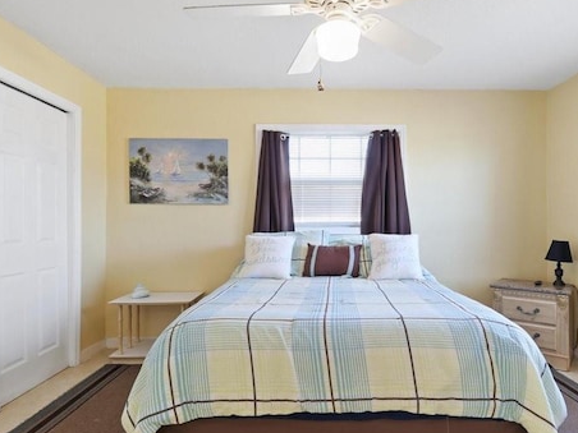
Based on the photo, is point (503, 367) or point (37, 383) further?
point (37, 383)

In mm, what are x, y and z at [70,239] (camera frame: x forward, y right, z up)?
(3173, -1760, -196)

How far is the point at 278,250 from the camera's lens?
300cm

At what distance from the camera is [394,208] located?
333 cm

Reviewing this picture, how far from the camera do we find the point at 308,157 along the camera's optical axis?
143 inches

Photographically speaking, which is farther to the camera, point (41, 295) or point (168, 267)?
point (168, 267)

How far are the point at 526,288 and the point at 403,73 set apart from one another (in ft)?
6.82

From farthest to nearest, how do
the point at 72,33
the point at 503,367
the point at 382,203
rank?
the point at 382,203 > the point at 72,33 > the point at 503,367

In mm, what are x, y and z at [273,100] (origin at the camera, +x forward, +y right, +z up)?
(3592, -136, 1100)

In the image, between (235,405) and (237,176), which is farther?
(237,176)

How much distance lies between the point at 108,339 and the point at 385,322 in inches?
119

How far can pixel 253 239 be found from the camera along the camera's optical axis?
10.3 feet

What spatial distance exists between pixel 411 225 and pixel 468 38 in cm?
160

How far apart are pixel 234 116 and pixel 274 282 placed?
5.82 ft

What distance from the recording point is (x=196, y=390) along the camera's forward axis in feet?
4.73

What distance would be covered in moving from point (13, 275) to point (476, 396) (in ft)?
9.39

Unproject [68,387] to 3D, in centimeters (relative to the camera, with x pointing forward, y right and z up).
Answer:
(272, -156, -123)

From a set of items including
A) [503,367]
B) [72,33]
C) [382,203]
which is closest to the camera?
[503,367]

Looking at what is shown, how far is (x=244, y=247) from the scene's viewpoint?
3472mm

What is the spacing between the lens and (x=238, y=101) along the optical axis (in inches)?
142

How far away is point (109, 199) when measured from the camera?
3.65 meters

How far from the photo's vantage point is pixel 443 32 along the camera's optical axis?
2.45 metres

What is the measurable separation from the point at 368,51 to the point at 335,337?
86.1 inches
